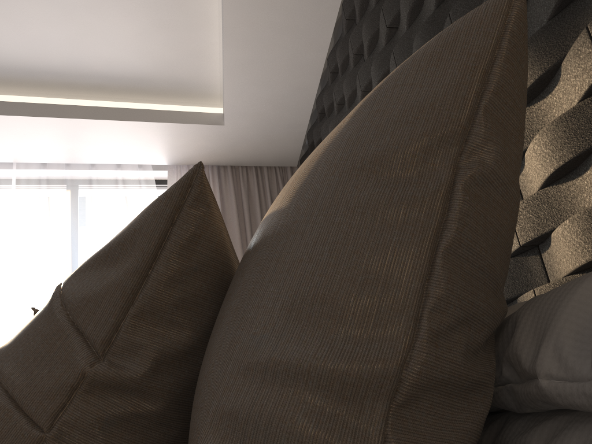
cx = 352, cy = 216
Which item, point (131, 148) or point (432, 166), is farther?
point (131, 148)

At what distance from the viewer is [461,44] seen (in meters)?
0.50

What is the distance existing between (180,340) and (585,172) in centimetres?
83

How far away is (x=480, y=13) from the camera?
0.50m

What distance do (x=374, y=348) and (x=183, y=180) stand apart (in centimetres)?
30

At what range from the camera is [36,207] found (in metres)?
3.16

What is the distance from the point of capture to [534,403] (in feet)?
1.47

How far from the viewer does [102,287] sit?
579mm

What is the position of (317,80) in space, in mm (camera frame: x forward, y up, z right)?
(2971, 796, -203)

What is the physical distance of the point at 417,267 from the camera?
17.1 inches

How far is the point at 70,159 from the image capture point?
328 centimetres

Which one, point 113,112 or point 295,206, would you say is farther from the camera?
point 113,112

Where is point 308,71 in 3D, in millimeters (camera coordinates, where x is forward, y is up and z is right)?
(2879, 821, -245)

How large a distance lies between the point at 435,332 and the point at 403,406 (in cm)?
6

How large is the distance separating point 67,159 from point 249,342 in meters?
3.36

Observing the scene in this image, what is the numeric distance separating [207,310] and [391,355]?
0.94 ft

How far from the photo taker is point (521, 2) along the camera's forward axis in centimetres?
50

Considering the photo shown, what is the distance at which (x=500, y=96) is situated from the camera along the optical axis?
19.3 inches

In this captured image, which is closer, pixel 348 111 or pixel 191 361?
pixel 191 361

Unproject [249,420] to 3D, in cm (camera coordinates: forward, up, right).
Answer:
(40, -16, -8)

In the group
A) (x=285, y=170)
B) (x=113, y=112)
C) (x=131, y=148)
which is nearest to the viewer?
(x=113, y=112)

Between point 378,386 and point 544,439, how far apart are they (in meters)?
0.16

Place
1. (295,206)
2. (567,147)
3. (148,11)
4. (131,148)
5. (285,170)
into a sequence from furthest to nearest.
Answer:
(285,170) > (131,148) > (148,11) > (567,147) > (295,206)
